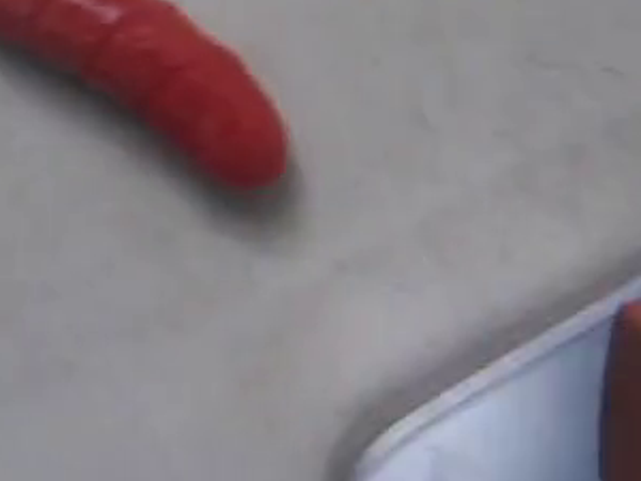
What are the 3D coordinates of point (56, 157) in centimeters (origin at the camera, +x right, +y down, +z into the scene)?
(-6.5, -2.0, 25.7)

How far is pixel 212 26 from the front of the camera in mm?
261

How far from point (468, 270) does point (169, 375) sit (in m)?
0.079

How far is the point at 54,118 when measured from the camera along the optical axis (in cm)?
25.7

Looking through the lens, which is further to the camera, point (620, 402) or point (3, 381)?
point (3, 381)

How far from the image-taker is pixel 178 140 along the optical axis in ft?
0.788

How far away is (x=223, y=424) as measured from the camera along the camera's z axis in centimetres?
26.5

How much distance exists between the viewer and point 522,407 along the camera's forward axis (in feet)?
0.882

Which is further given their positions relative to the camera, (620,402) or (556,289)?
(556,289)

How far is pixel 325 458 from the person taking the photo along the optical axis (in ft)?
0.880

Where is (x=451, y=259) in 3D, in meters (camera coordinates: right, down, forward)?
(0.033, 0.004, 0.270)

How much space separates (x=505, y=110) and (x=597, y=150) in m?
0.026

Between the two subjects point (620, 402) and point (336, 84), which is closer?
point (620, 402)

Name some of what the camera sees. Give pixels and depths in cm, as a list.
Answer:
- sausage (114,54): 23.1 cm
- box (488,396): 26.8 cm

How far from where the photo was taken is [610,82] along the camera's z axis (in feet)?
0.898

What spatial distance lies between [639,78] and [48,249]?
156 mm

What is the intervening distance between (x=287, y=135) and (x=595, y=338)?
9.1cm

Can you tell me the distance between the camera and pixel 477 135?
0.270 metres
